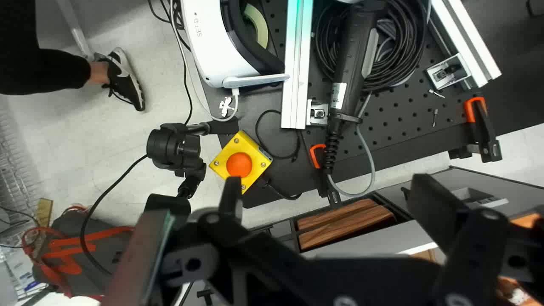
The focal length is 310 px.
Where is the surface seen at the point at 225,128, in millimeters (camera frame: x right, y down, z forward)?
(-85, -46, 567)

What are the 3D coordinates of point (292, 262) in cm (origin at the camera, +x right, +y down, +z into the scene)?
(0.6, 3.0, 8.6)

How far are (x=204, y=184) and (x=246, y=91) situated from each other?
814 millimetres

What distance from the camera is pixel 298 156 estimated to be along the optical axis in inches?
22.71

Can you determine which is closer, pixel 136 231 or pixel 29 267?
pixel 136 231

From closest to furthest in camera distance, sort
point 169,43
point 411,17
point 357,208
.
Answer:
point 411,17 < point 357,208 < point 169,43

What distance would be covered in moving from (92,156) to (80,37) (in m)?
0.465

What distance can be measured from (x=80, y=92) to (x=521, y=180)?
177.7 centimetres

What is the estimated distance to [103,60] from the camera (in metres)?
1.189

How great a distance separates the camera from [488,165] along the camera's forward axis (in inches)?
47.66

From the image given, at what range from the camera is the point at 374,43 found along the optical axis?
0.476 metres

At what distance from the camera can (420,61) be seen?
0.546 meters

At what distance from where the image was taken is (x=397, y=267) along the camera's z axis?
0.092 m

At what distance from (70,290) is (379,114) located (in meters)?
1.259

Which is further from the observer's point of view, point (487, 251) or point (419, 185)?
point (419, 185)

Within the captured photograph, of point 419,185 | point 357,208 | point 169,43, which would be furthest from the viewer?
point 169,43

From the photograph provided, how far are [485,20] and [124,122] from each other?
1.222 meters

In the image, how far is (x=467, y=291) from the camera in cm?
7.2

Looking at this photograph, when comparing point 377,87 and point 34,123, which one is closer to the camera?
point 377,87

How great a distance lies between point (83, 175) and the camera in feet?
4.267

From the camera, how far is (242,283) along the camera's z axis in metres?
0.096

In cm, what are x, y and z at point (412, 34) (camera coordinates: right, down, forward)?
(23.5, -19.9, 51.9)

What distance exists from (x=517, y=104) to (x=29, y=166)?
5.358 ft
